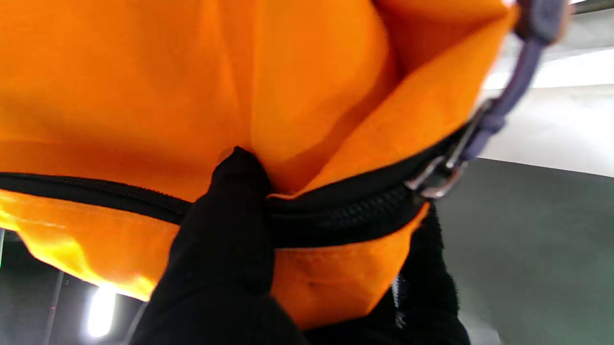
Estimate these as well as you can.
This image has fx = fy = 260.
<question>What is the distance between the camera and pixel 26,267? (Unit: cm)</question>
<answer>approx. 295.6 cm</answer>
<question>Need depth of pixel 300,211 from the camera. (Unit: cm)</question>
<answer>approx. 8.0 cm</answer>
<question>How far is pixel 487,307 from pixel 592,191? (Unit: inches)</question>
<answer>approx. 9.7 in</answer>
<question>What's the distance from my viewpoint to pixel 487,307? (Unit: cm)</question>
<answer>approx. 44.3 cm</answer>
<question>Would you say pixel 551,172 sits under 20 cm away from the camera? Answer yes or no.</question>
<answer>no</answer>
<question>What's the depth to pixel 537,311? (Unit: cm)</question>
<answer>approx. 40.2 cm</answer>
